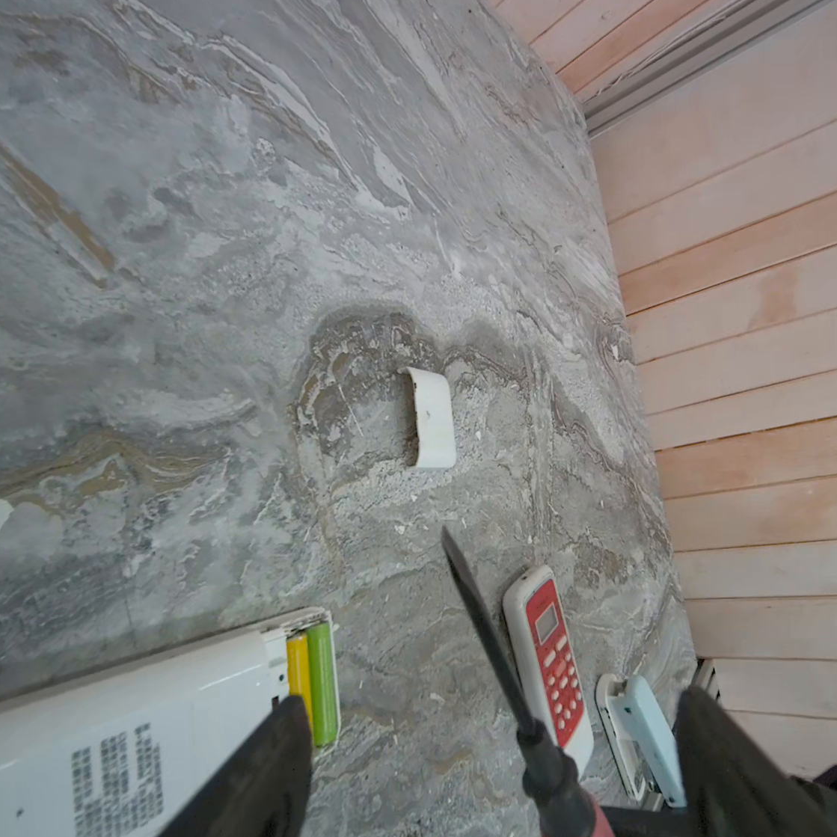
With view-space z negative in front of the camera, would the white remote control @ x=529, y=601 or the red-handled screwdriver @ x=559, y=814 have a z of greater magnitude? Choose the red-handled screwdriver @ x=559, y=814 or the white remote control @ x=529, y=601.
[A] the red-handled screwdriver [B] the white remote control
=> [B]
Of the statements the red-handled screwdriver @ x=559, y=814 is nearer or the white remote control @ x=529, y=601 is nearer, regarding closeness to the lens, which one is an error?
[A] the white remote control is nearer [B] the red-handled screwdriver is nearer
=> [A]
